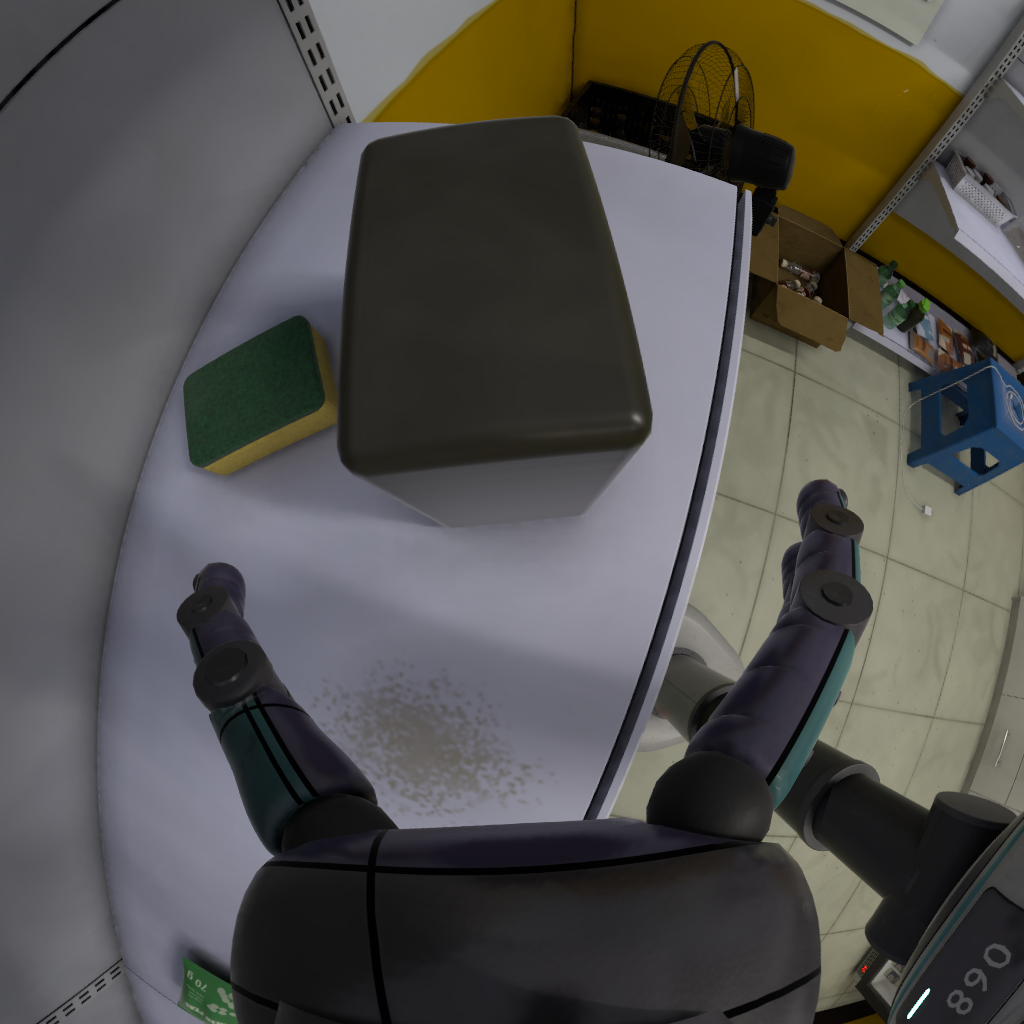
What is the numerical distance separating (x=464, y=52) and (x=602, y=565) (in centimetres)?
85.4

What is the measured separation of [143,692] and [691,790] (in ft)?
1.185

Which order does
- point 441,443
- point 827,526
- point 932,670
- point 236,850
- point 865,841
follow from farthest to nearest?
point 932,670 → point 865,841 → point 236,850 → point 441,443 → point 827,526

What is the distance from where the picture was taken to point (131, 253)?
7.20 inches

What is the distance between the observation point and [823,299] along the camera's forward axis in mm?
1367

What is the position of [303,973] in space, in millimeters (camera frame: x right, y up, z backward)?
(-15, -33, -18)

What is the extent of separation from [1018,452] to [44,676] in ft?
7.372

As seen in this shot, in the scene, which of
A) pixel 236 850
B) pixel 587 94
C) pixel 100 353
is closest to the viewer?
pixel 100 353

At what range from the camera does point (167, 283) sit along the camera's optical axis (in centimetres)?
22.3

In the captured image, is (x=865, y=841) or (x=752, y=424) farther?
(x=752, y=424)

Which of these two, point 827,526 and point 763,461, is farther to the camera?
point 763,461

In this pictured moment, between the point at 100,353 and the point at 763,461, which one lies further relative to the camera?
the point at 763,461

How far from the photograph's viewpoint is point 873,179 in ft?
3.160

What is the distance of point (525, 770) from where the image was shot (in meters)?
0.221

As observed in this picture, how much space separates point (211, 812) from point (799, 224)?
206.8 centimetres

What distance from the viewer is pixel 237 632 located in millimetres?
67

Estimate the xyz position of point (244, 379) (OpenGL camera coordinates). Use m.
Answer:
(-0.154, 0.076, -0.226)

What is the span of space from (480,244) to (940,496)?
2.130m

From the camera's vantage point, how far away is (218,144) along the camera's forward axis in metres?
0.200

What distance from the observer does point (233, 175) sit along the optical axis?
230 mm

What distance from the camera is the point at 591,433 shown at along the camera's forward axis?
0.337 ft

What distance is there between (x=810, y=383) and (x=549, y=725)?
1683mm

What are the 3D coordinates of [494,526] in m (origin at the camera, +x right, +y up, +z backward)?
(-0.009, -0.008, -0.240)
